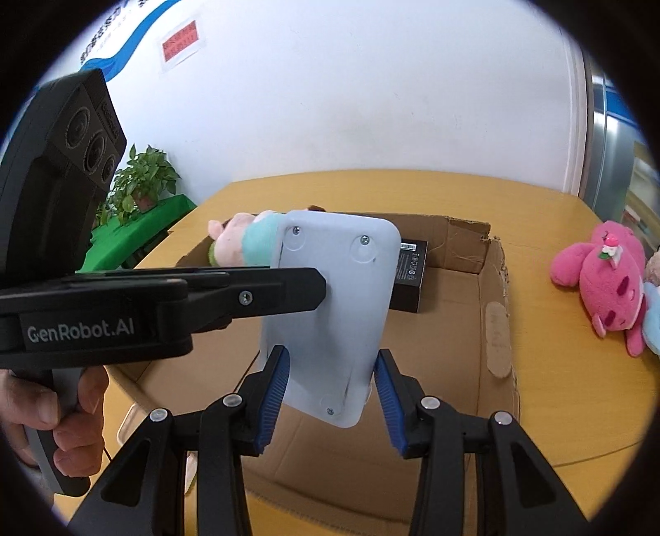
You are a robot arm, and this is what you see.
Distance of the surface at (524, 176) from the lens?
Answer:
The depth is 605 mm.
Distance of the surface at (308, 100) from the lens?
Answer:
The depth is 660 mm.
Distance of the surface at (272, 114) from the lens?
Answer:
The depth is 718 mm.
